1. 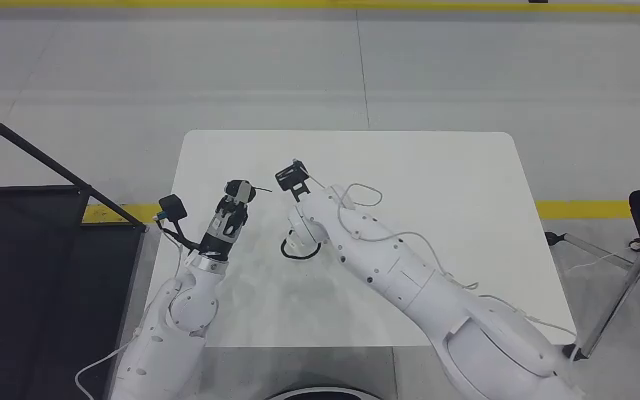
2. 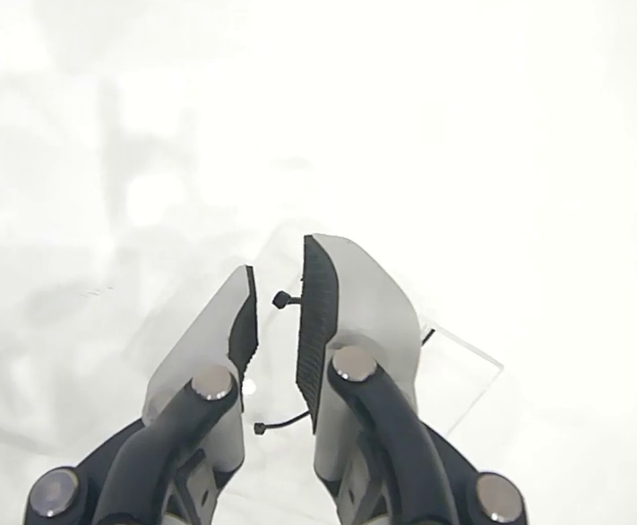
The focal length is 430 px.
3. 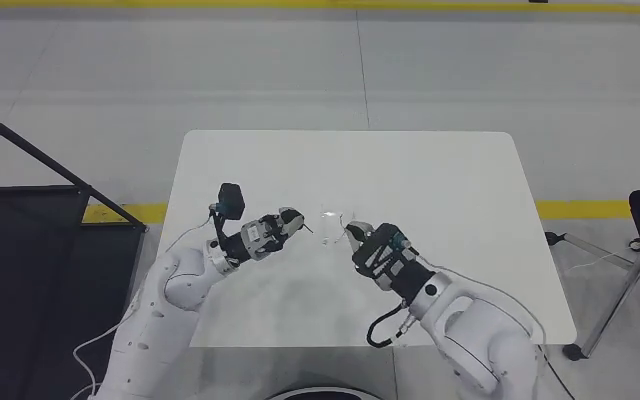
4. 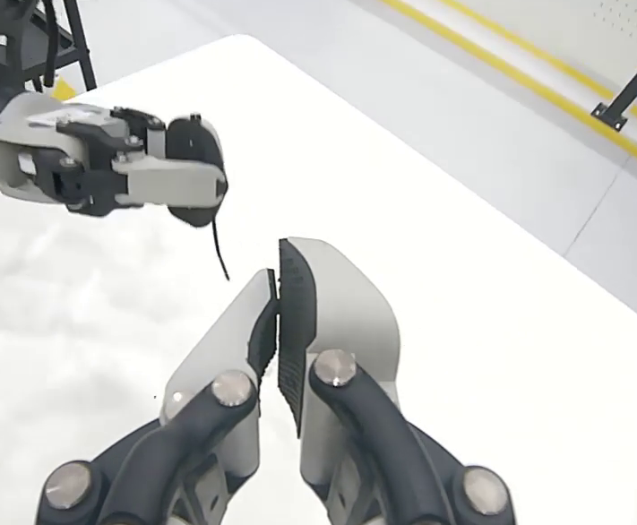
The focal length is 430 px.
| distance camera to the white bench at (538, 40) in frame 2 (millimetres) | 173 |
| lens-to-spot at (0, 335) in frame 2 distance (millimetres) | 153 |
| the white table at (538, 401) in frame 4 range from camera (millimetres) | 417 |
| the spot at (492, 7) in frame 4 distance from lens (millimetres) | 1774 |
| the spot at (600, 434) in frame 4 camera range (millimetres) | 412 |
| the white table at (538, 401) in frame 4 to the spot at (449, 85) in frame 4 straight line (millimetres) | 1610 |
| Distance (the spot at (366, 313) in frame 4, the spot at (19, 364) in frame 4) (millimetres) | 349 |
